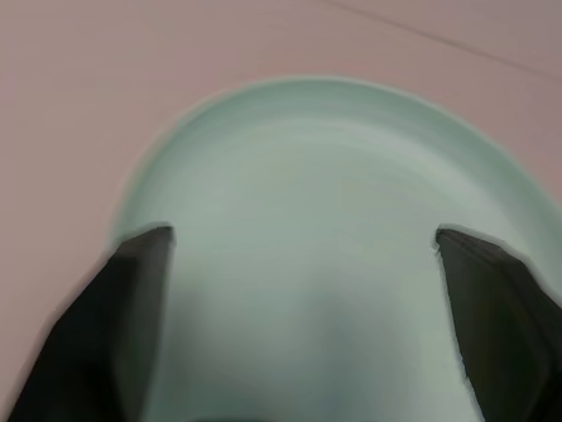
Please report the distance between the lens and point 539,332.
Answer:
8.3 cm or so.
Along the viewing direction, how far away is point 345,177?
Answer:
It's roughly 23.1 cm from the lens.
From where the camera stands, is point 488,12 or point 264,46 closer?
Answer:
Point 264,46.
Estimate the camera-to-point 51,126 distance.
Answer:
Around 22.6 cm.
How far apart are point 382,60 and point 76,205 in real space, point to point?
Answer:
Looks like 20.5 cm.
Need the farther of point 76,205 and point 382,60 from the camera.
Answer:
Point 382,60 is more distant.
